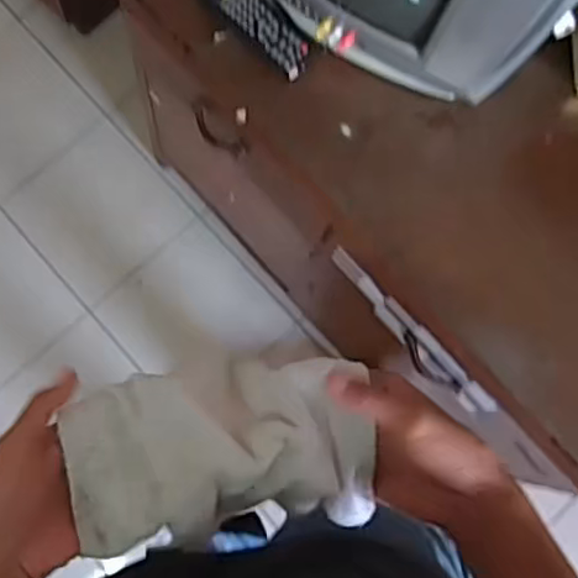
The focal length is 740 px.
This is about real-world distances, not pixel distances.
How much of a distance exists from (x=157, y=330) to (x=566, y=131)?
2.917 feet

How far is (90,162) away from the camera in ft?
4.91

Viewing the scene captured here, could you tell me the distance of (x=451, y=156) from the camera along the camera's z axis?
34.49 inches

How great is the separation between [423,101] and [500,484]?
0.51m

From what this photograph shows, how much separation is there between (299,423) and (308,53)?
0.49 m

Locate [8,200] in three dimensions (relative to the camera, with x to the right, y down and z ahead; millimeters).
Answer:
(-591, -186, 1487)

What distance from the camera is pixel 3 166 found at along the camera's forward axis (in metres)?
1.50

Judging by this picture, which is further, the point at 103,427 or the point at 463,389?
the point at 463,389

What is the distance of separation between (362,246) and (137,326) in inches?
28.69

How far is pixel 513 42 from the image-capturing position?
2.227 feet

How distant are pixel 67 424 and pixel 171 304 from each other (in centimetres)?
104.8

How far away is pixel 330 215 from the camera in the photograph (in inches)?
35.16

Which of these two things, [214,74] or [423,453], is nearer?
[423,453]

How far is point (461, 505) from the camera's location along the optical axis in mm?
483

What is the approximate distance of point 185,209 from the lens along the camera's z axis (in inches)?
59.39

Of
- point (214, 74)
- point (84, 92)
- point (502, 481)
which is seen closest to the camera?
point (502, 481)

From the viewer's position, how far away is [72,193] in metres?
1.49

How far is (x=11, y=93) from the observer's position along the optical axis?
1.51 metres

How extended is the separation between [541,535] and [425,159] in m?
0.50

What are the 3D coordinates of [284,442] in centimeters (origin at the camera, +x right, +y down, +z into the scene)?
(-0.5, 9.9, 48.7)

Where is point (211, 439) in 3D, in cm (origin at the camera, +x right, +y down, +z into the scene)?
(-5.0, 9.5, 46.8)

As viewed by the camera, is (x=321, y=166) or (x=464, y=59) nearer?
(x=464, y=59)

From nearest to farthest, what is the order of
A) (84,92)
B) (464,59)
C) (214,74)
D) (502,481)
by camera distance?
(502,481)
(464,59)
(214,74)
(84,92)
